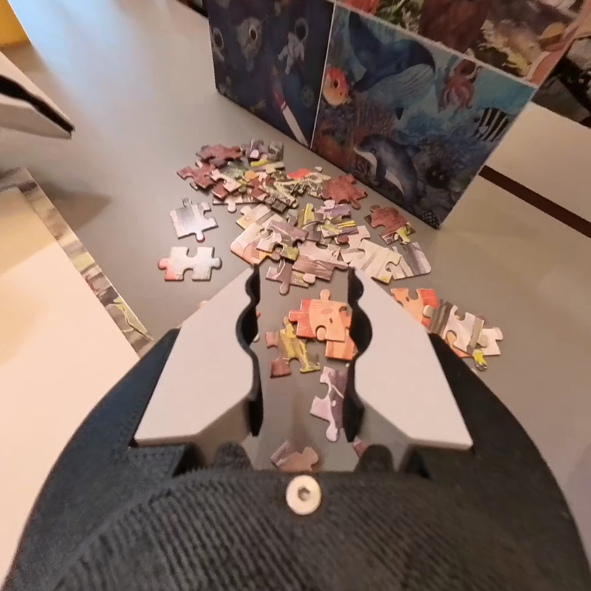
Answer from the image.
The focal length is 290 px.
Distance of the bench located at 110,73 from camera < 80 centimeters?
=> yes
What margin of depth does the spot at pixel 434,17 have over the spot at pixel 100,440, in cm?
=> 11.1 centimeters
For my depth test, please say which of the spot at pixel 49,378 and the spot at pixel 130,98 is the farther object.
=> the spot at pixel 130,98
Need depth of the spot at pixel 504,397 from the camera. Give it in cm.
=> 18.5 centimeters
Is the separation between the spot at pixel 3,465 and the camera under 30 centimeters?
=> yes
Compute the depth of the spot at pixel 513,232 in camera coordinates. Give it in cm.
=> 25.2 centimeters
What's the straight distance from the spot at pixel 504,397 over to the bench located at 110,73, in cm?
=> 51.9 centimeters
